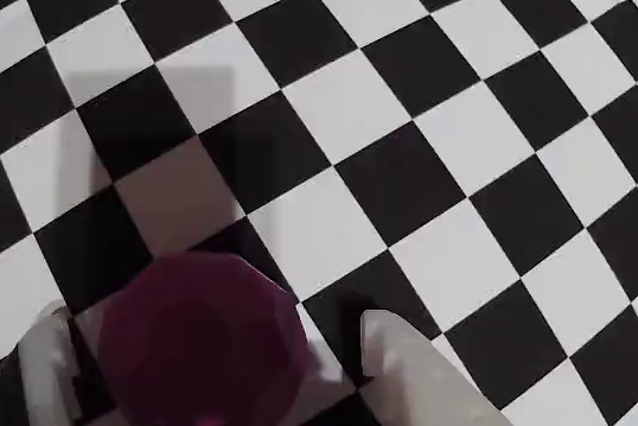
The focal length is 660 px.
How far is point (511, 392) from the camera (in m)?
0.121
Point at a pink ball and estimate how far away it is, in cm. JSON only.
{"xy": [202, 354], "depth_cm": 9.3}
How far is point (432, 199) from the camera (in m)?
0.131
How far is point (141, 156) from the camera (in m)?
0.131
